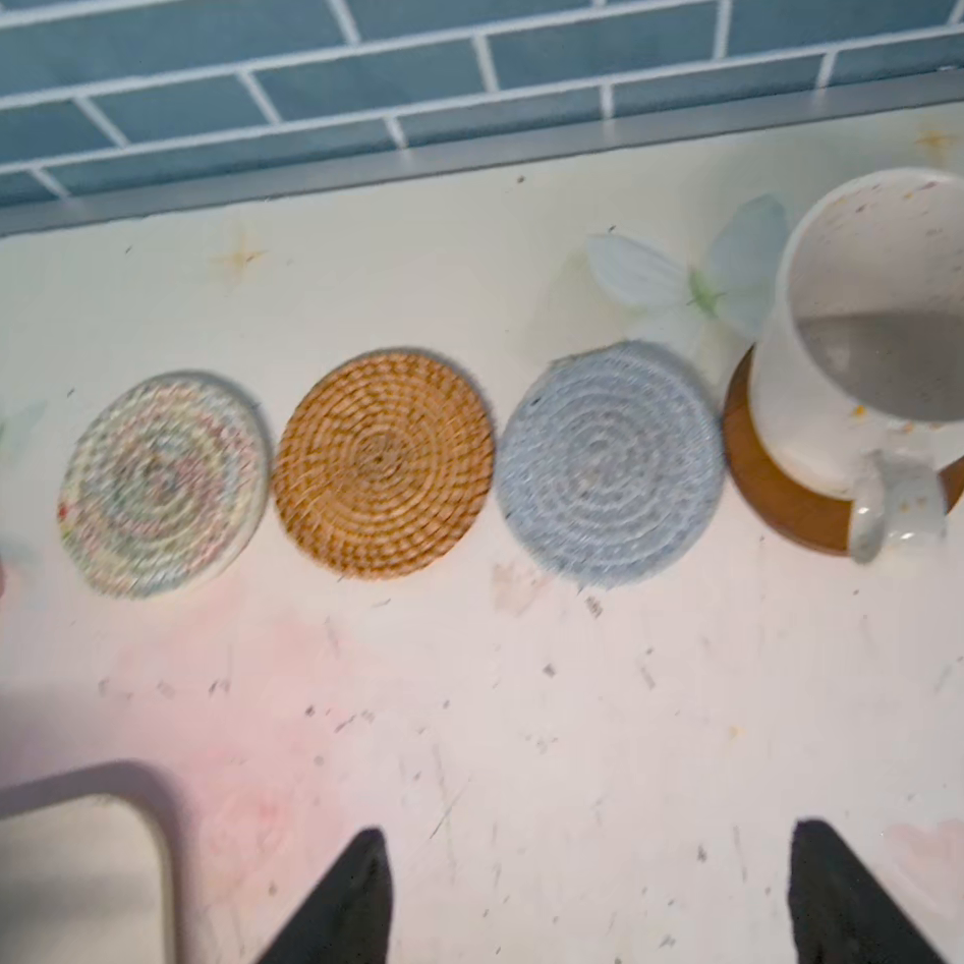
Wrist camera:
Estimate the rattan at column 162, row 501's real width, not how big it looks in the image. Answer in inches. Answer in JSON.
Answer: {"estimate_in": 4.3}
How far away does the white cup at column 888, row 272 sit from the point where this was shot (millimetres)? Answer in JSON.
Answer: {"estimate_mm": 279}
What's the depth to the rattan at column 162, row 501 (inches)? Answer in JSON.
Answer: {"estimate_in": 13.4}
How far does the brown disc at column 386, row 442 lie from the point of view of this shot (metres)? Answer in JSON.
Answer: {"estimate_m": 0.337}
